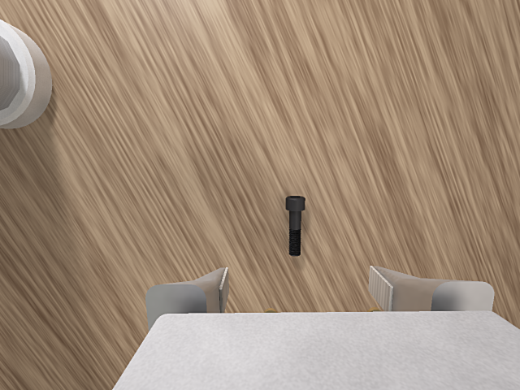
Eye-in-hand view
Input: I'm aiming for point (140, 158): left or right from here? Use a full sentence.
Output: Horizontally, point (140, 158) is offset from the gripper to the left.
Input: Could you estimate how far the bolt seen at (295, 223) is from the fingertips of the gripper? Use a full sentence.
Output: From the fingertips, the distance to the bolt seen at (295, 223) comes to 10 cm.
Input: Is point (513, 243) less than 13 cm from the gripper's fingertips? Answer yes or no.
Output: No.
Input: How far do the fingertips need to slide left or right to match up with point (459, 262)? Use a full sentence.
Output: The side-to-side move that centers the gripper on point (459, 262) is 19 cm to the right.
